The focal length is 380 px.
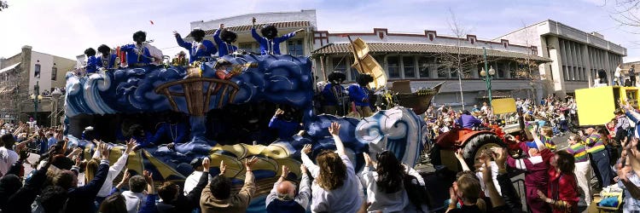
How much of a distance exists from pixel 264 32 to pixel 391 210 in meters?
4.68

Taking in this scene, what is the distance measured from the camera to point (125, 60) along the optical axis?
6.81 metres

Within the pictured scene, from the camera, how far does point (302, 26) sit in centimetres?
2117

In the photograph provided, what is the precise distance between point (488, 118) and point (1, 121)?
47.9 feet

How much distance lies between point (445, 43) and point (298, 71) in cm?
2196

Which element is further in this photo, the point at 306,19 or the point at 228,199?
the point at 306,19

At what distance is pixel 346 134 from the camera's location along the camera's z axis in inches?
243

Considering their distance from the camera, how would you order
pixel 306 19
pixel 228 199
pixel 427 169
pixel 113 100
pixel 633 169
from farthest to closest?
pixel 306 19
pixel 427 169
pixel 113 100
pixel 633 169
pixel 228 199

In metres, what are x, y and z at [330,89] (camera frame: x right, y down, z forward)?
(0.20, -0.33, 7.18)

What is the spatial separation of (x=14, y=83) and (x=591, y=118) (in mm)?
34603

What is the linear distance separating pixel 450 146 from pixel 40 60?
3293cm

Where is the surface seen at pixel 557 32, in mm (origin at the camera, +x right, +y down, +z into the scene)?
(20339, -6317, 32312)

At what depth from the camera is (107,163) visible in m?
3.44

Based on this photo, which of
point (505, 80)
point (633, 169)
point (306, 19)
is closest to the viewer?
point (633, 169)

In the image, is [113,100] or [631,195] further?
[113,100]

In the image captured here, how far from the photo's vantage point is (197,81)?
6.00m

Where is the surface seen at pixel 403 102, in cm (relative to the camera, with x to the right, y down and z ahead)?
(181, -8, 821)

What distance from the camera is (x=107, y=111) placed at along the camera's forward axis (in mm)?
6207

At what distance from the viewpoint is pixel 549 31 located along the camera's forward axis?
3147cm

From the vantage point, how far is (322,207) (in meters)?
2.93

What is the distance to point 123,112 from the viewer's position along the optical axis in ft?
20.4

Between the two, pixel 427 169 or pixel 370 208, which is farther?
pixel 427 169

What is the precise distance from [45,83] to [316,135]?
3171cm
